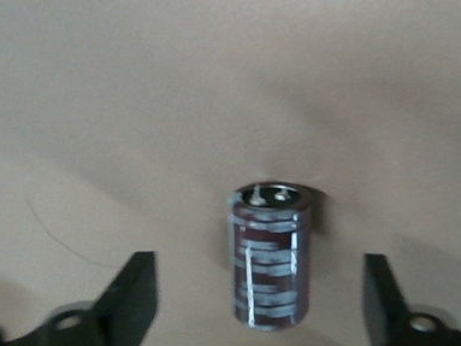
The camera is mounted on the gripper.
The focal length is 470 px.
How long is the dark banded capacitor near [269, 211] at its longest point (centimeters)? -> 5.2 cm
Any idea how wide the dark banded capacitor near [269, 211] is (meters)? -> 0.027 m
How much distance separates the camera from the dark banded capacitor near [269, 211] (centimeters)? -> 16.0 cm
